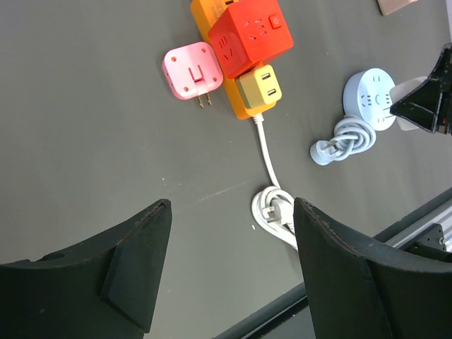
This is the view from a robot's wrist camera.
For the fingertips to be even with the white adapter near column 368, row 102, the arm must advance 11 in.
